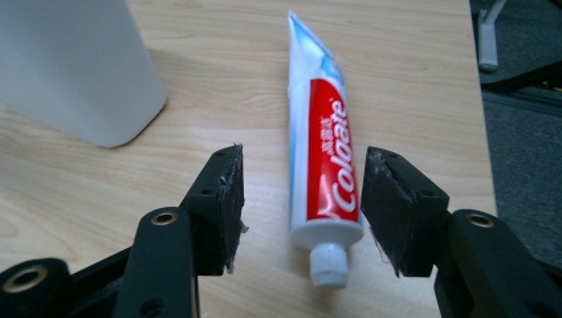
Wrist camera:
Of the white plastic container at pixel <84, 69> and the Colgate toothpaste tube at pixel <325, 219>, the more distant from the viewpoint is the white plastic container.
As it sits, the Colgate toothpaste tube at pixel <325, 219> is 0.042 m tall.
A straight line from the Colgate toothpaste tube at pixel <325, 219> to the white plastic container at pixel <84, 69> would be 0.159 m long.
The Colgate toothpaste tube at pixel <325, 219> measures 0.035 m across.
